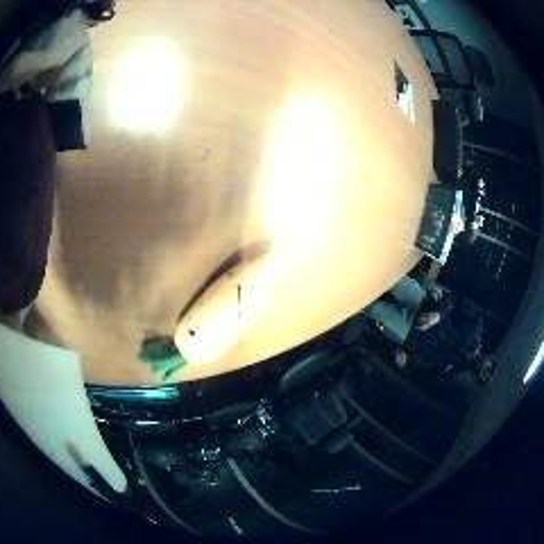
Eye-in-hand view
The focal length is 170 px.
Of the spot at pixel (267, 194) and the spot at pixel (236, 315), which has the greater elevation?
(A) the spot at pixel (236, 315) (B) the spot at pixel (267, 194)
A
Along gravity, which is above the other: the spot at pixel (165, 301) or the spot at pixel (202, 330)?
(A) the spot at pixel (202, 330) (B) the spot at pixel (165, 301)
A
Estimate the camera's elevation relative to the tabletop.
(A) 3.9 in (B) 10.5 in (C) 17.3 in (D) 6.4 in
D
